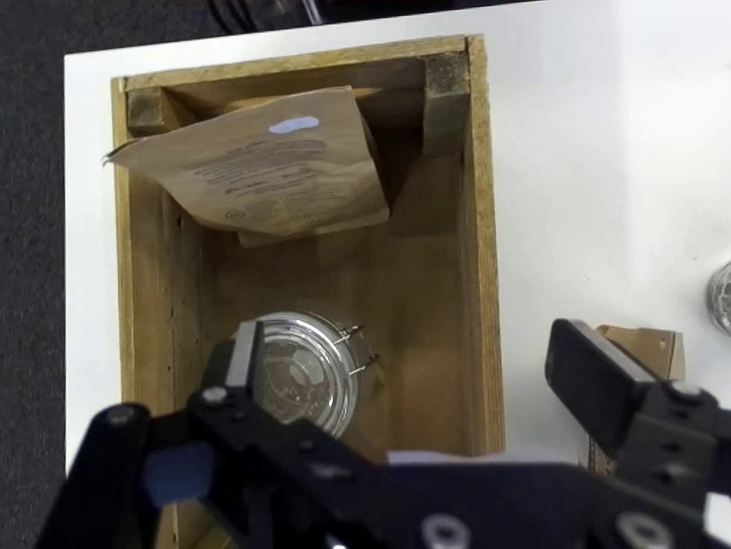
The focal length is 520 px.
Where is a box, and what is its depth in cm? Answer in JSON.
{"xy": [397, 277], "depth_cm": 41.5}
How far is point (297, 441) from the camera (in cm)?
9.4
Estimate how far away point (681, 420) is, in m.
0.099
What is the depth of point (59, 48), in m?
1.353
